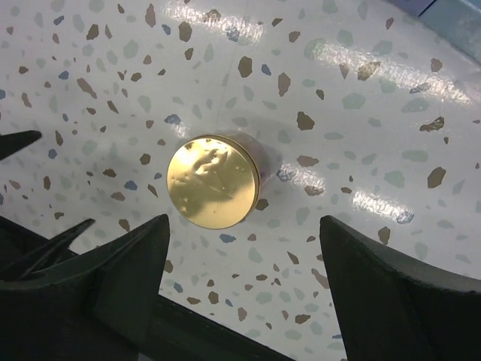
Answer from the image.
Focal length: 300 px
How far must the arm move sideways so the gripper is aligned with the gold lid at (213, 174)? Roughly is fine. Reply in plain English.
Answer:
27 millimetres to the left to line up with the gold lid at (213, 174).
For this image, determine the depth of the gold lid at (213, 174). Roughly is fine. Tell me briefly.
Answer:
Close to 250 millimetres.
